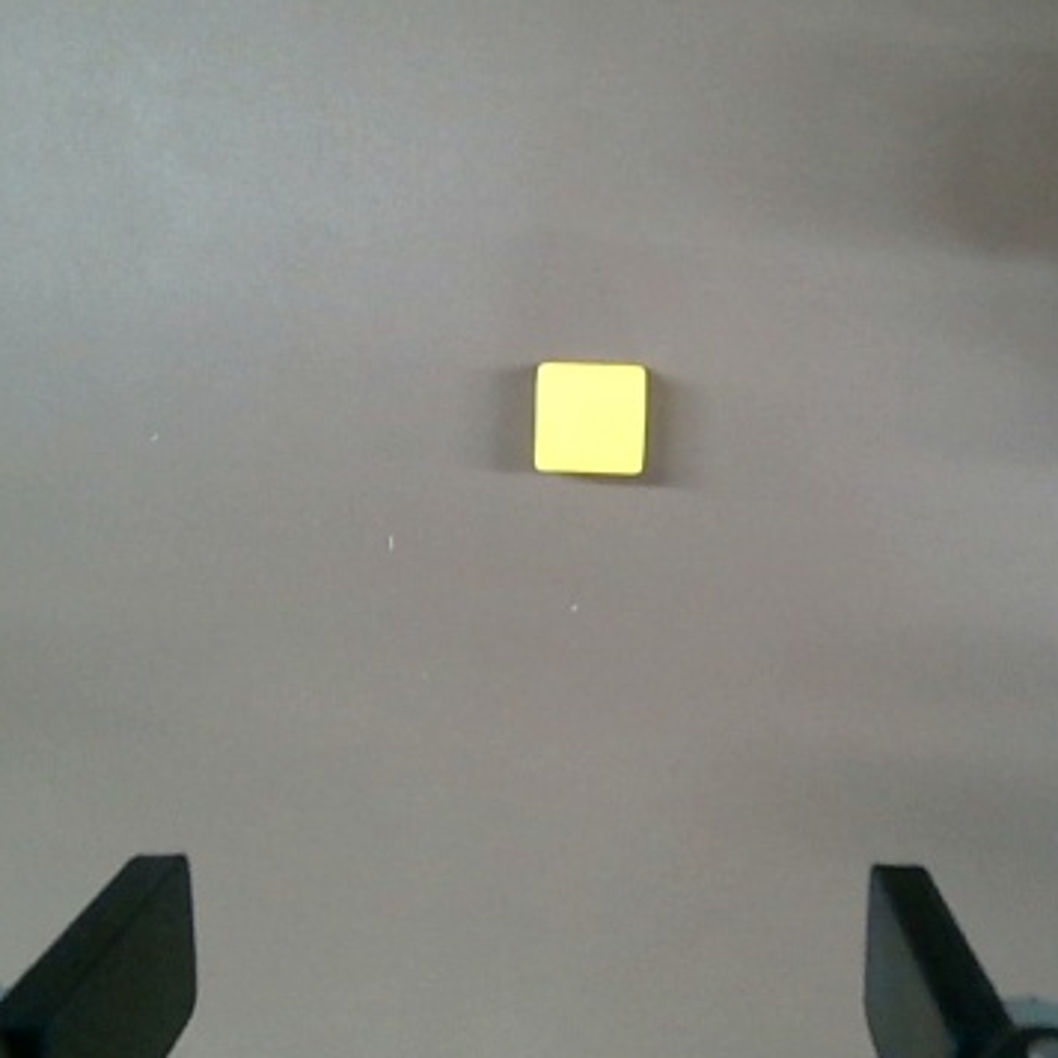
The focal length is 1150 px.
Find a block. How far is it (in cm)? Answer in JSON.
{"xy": [592, 417], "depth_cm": 52.2}
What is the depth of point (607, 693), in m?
0.59
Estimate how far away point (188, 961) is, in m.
0.16
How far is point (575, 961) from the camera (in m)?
0.60
